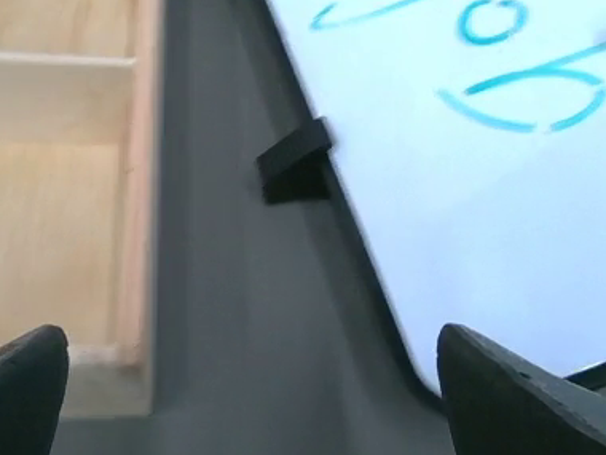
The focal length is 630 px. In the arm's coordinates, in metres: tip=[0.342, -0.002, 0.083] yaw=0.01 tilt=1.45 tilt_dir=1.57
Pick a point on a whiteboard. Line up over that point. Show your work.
Whiteboard: at (555, 187)
Where the gripper would land: (238, 426)
Offset right in the picture ~ 0.093 m
Offset up in the picture ~ 0.056 m
Picture right, in the arm's axes = (cos(yaw), sin(yaw)) = (cos(0.01), sin(0.01)) = (1.000, 0.010)
Picture up, in the arm's axes = (-sin(yaw), cos(yaw)) = (-0.010, 1.000)
Move = offset right * picture right + offset up * picture up = 0.093 * (1.000, 0.010) + 0.056 * (-0.010, 1.000) = (0.092, 0.057) m
Target = tip + move = (0.342, -0.002) + (0.092, 0.057) = (0.434, 0.055) m
Distance to move = sqrt(0.092**2 + 0.057**2) = 0.108 m
Lined up to begin with (within 0.02 m)? 0.108 >= 0.02, so no
